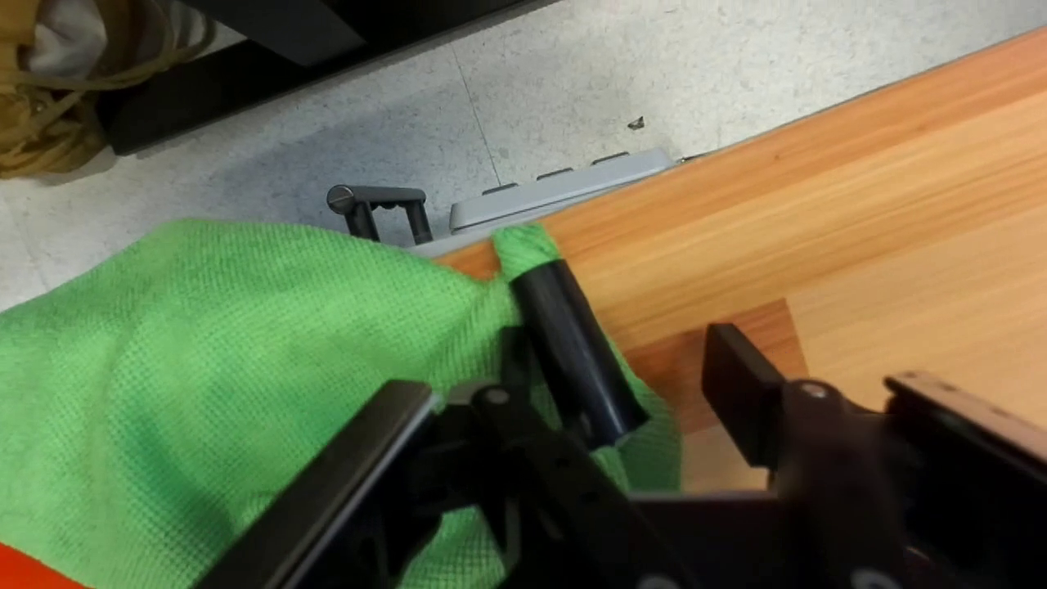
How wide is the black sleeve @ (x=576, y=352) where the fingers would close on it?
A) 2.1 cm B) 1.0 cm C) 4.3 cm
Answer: A
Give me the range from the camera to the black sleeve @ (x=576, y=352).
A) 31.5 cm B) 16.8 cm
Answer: B
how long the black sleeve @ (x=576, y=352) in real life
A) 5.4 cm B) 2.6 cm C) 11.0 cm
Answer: A
